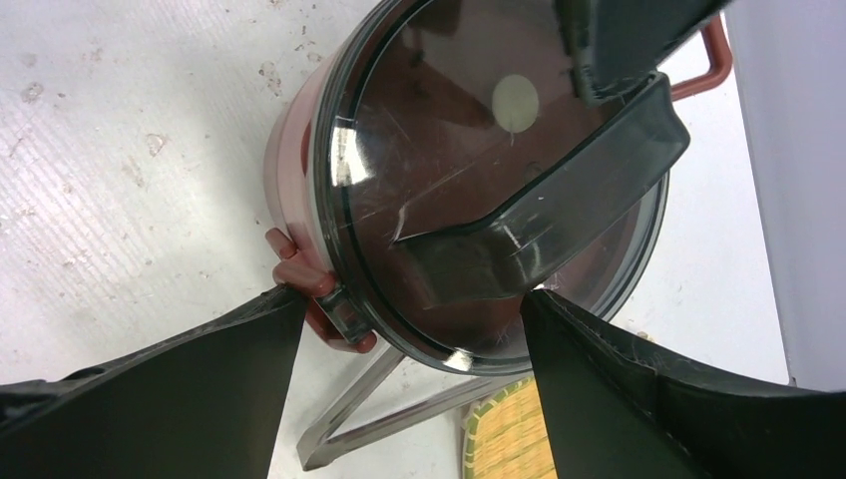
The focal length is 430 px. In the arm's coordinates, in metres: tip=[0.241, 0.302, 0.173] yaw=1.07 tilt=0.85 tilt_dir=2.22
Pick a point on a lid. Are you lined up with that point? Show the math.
Lid: at (459, 119)
Where the gripper would land if lowered vertically: (411, 292)
Offset right in the image ≈ 0.013 m
Offset up in the image ≈ 0.057 m
Image right, in the arm's axes = (cos(yaw), sin(yaw)) = (cos(1.07), sin(1.07)) = (0.480, 0.877)
Image up, in the arm's axes = (-sin(yaw), cos(yaw)) = (-0.877, 0.480)
Move = offset right * image right + offset up * image up = 0.013 * (0.480, 0.877) + 0.057 * (-0.877, 0.480) = (-0.044, 0.039) m
New position = tip + move = (0.241, 0.302) + (-0.044, 0.039) = (0.197, 0.341) m
Distance to move = sqrt((-0.044)^2 + 0.039^2) = 0.059 m
Lined up (within 0.02 m)? 0.059 >= 0.02, so no
